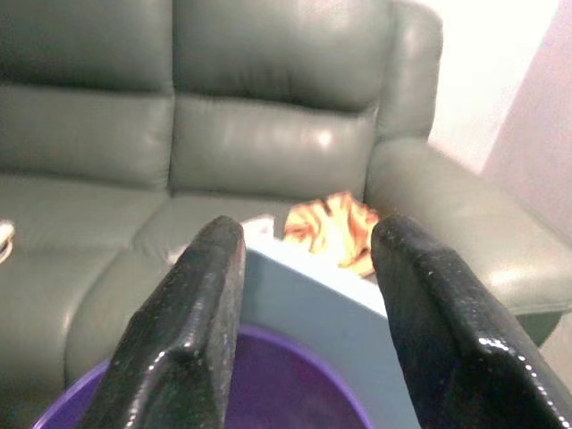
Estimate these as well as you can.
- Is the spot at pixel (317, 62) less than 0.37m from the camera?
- No
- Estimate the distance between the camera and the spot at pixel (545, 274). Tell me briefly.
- Depth: 0.560m.
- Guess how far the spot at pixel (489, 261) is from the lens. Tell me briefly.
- Estimated at 0.592m.
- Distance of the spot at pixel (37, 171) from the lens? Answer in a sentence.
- It's 0.922m away.
